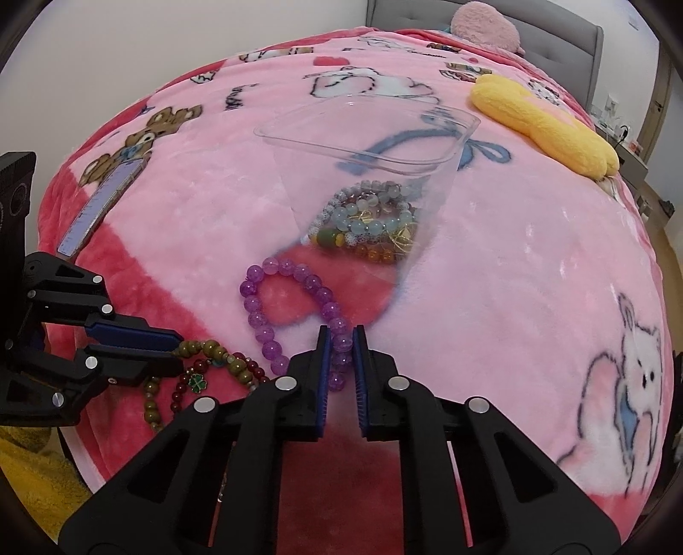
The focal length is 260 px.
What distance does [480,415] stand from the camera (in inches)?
2.39

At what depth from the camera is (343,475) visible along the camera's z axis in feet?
0.282

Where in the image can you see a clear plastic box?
(427, 127)

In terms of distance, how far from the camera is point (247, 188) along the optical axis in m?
0.191

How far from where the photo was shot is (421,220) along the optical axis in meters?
0.168

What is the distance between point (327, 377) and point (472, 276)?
0.101 m

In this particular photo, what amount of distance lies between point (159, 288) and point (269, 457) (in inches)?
5.56

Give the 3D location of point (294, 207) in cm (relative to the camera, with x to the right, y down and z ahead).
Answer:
(-3.1, -4.4, 17.8)

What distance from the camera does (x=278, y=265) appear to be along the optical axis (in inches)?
5.87

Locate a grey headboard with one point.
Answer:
(555, 25)

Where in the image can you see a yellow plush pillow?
(546, 124)

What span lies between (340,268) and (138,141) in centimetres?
43.5

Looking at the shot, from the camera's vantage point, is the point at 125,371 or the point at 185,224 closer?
the point at 125,371

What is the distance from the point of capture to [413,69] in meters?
0.454

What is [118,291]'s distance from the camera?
0.140m

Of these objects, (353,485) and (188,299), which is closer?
(353,485)

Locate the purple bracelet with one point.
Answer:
(290, 316)

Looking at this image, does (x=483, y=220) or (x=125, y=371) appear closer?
(x=125, y=371)

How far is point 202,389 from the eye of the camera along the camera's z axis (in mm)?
108

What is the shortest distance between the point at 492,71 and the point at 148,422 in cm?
115.1

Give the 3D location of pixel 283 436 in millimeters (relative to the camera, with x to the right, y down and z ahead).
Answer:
(-17, 50, 66)
